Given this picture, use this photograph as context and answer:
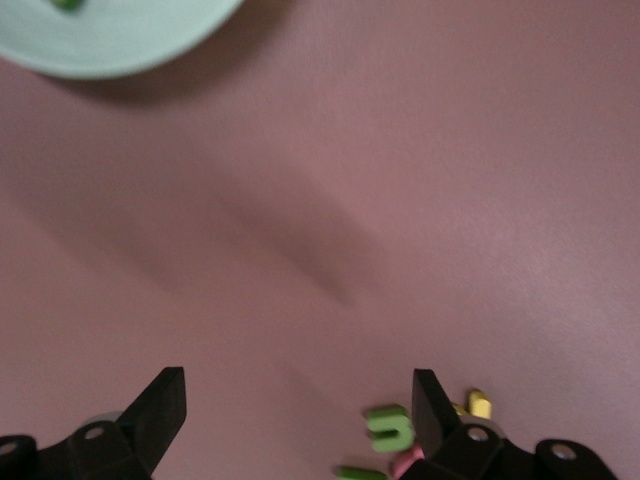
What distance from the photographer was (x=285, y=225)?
8.24 inches

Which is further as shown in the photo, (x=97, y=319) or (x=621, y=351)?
(x=97, y=319)

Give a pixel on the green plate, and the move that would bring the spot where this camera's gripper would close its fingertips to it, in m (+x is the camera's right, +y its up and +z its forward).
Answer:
[120, 45], offset (-0.086, 0.156, 0.017)

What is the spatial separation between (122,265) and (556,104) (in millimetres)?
244

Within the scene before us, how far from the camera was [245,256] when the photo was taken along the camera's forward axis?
215 millimetres

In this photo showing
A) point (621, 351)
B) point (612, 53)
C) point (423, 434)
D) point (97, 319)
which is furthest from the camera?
point (97, 319)

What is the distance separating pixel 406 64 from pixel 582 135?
9.2 cm

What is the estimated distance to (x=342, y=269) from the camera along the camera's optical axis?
0.21 metres

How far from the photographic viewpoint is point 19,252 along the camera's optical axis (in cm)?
22.7

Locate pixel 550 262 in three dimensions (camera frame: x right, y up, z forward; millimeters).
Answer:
(119, -10, 202)

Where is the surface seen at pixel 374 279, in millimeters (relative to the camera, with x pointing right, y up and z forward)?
(28, -19, 212)

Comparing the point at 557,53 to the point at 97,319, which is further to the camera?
the point at 97,319

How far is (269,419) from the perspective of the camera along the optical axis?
0.24 metres

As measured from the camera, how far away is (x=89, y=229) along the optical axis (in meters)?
0.22

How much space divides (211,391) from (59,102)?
0.602ft

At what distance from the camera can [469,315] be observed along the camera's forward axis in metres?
0.21

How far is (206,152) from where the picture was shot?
0.666ft

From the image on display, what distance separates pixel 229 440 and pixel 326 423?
0.210 ft
